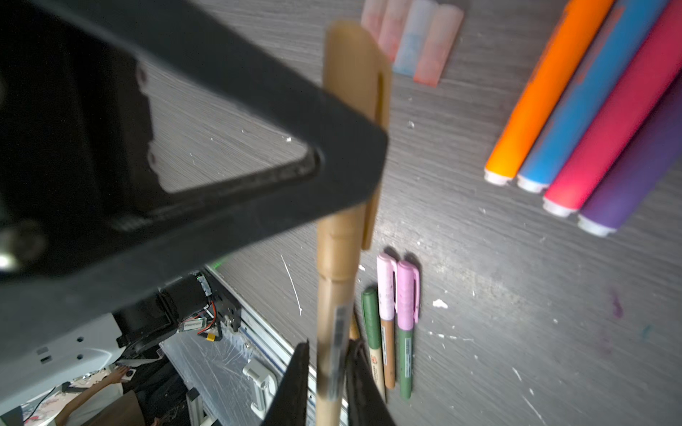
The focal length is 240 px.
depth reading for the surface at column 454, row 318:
8 inches
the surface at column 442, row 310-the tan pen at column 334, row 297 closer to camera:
the tan pen at column 334, row 297
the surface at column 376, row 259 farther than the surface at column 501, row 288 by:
2 inches
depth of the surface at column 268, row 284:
13 inches
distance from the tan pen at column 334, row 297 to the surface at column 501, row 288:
6 inches
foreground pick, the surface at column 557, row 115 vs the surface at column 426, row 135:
the surface at column 557, row 115
